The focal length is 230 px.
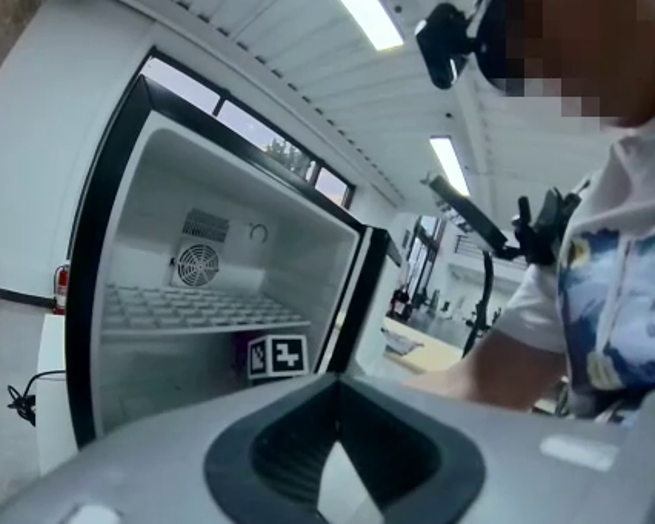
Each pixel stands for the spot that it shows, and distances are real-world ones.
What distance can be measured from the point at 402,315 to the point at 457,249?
159.7cm

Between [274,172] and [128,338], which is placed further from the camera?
[128,338]

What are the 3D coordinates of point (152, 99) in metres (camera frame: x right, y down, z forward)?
(-0.126, -0.118, 0.124)

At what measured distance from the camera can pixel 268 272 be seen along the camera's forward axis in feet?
1.742

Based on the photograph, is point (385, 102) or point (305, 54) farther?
point (385, 102)

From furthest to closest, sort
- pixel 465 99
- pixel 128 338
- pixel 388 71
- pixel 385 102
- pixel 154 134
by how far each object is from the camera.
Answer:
1. pixel 385 102
2. pixel 388 71
3. pixel 465 99
4. pixel 128 338
5. pixel 154 134

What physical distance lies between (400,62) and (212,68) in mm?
1771

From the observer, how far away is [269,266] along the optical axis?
0.531m

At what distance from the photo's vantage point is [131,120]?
120 millimetres

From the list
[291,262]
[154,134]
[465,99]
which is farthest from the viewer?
[465,99]

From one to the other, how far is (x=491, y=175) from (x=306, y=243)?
286.7 centimetres

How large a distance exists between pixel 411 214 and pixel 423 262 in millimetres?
914

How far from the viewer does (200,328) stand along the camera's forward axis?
0.258 meters

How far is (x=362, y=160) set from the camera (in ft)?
10.835

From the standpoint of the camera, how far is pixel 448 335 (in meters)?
3.749

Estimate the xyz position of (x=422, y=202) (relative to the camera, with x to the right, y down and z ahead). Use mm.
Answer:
(1761, -1125, 4089)

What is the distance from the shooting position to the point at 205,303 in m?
0.347

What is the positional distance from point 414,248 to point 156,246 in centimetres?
425.3

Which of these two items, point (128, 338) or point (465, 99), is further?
point (465, 99)

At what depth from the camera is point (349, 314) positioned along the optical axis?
1.403 feet

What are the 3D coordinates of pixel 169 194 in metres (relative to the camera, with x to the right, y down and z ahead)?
(-0.253, -0.110, 0.326)

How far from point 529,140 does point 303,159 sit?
104.54 inches

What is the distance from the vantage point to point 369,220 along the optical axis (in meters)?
3.862
